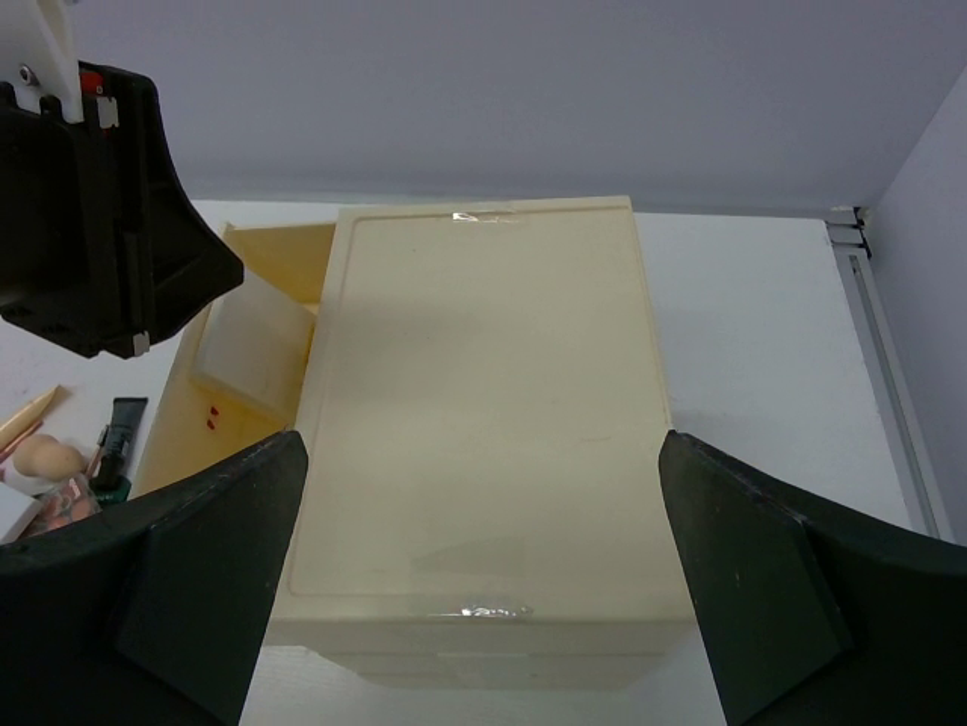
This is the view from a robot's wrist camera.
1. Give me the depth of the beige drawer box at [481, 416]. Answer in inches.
10.4
